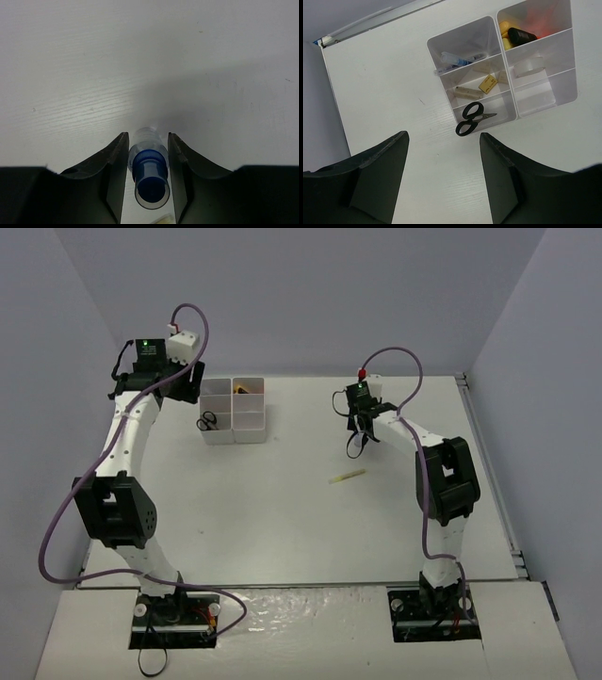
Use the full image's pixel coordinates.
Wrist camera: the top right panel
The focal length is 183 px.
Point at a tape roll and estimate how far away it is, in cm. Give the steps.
Position in the image: (527, 65)
Opposite edges: (514, 71), (543, 62)
Size in the image = sqrt((543 - 514)**2 + (71 - 62)**2) = 30 px
True size ~ 5.1 cm
Distance from the camera = focal length * true size / size in the image = 183 * 5.1 / 30 = 31.1 cm
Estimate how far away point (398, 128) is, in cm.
39.3
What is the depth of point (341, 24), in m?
0.409
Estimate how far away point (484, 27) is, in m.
0.253
